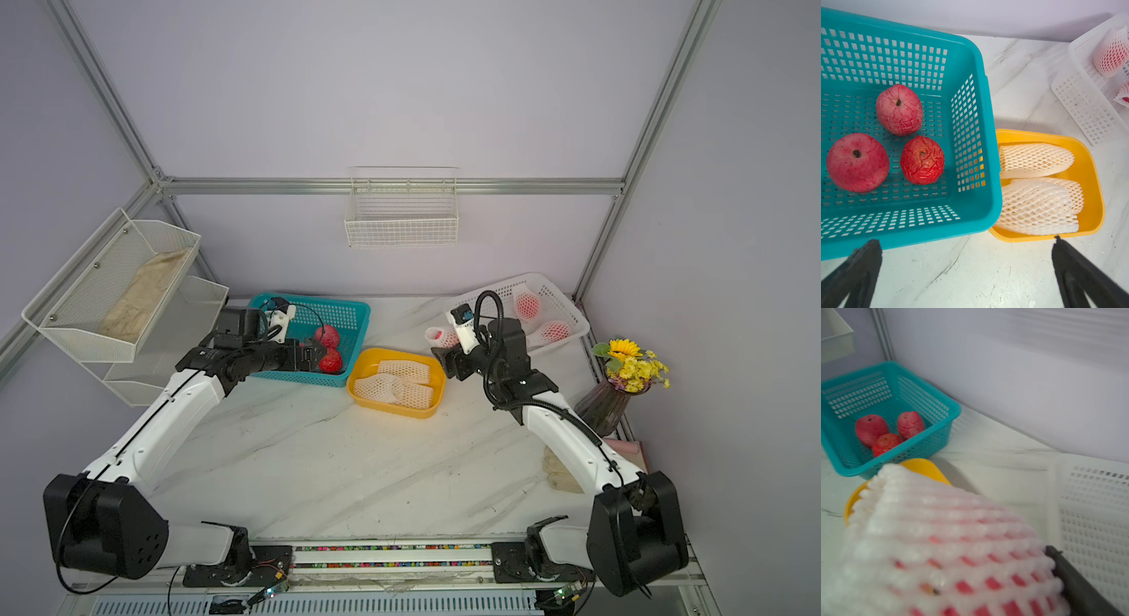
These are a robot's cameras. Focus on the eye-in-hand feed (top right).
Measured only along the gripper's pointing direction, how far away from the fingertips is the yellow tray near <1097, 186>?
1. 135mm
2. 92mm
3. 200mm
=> 3. 200mm
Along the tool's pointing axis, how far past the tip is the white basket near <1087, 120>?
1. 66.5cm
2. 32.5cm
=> 2. 32.5cm
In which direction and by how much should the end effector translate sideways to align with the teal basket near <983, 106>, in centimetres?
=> Right 2.0cm
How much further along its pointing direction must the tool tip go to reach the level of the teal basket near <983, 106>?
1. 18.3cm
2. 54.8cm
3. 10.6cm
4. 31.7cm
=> 1. 18.3cm
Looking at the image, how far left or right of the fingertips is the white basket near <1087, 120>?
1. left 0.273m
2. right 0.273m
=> 2. right 0.273m
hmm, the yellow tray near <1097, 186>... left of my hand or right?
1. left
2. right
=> 2. right
